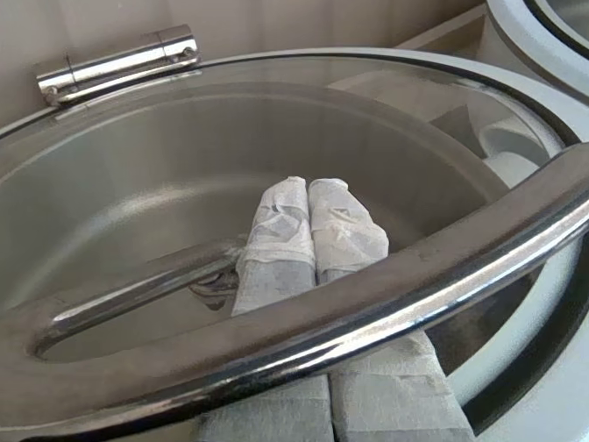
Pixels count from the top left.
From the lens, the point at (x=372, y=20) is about 55.7 cm away.
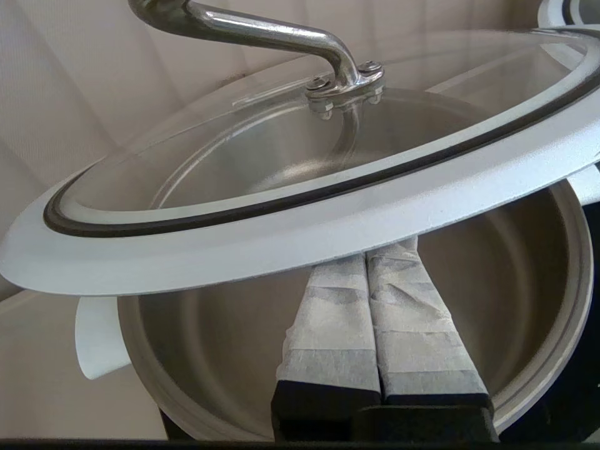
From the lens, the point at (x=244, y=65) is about 44.2 cm away.
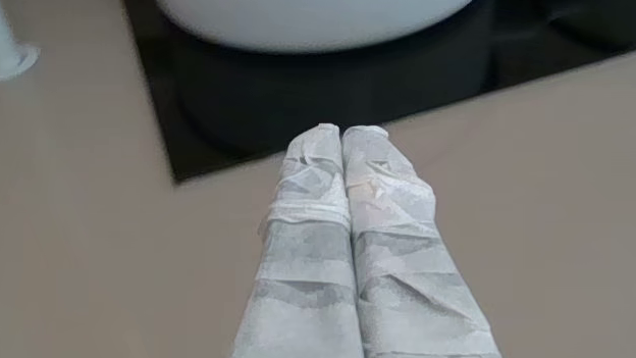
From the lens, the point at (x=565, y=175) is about 41.0 cm away.
